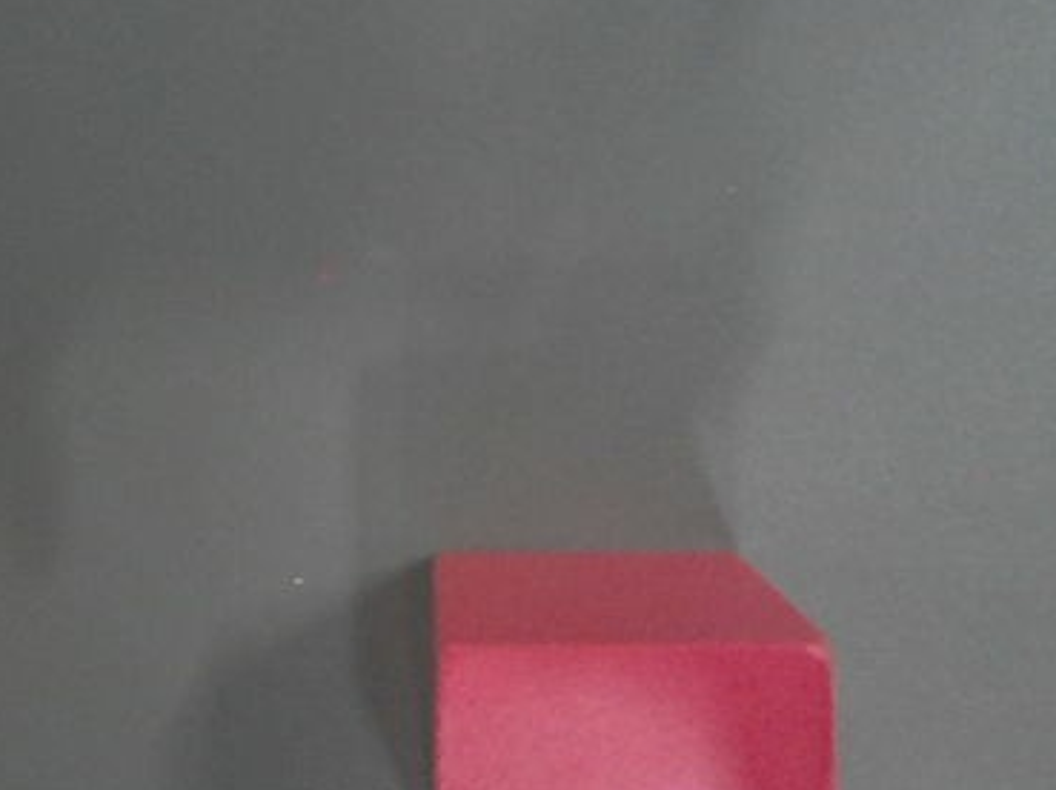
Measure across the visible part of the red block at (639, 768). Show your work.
True span ≈ 5.1 cm
Opposite edges: (436, 768), (834, 768)
Apparent span = 834 - 436 = 398 px
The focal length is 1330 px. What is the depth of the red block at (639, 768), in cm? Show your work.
Distance = focal length × true span / apparent span = 1330 × 5.1 / 398 = 17.0 cm
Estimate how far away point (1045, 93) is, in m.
0.214
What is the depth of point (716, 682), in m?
0.171
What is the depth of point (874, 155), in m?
0.215
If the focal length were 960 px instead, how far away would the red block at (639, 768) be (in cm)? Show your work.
Distance = focal length × true span / apparent span = 960 × 5.1 / 398 = 12.3 cm
